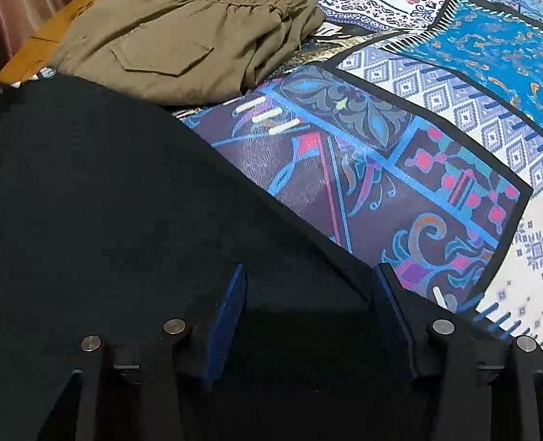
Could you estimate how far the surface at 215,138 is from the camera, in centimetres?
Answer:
It's 13.5cm away.
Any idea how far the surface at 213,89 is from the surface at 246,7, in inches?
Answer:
Looks like 4.9in.
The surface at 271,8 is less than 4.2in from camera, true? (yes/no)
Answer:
No
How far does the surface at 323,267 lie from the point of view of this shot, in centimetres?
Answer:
Looks like 11.7cm.
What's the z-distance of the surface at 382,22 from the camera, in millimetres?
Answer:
The camera is 241mm from the surface at 382,22.
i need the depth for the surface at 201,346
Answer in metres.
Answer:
Roughly 0.072m.
